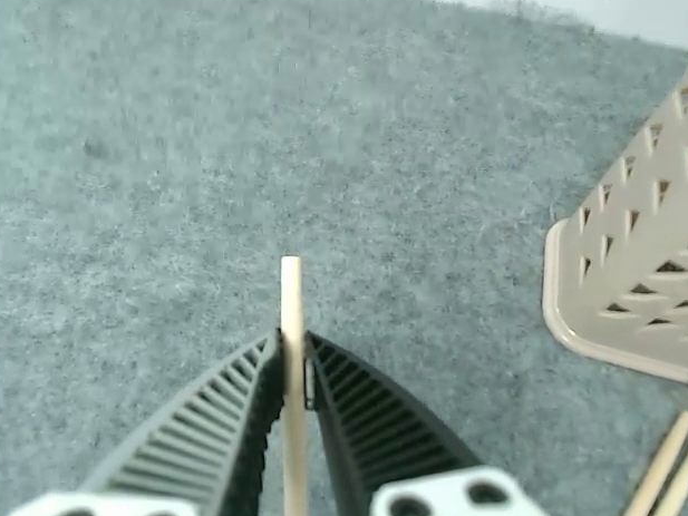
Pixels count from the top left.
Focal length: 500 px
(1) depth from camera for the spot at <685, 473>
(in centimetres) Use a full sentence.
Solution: Judging by eye, the spot at <685, 473> is 19.3 cm from the camera.
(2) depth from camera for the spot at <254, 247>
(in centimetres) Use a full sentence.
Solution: Judging by eye, the spot at <254, 247> is 22.6 cm from the camera.
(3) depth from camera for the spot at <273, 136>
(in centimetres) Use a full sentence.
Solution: Judging by eye, the spot at <273, 136> is 26.2 cm from the camera.
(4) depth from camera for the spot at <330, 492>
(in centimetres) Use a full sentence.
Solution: Judging by eye, the spot at <330, 492> is 18.0 cm from the camera.
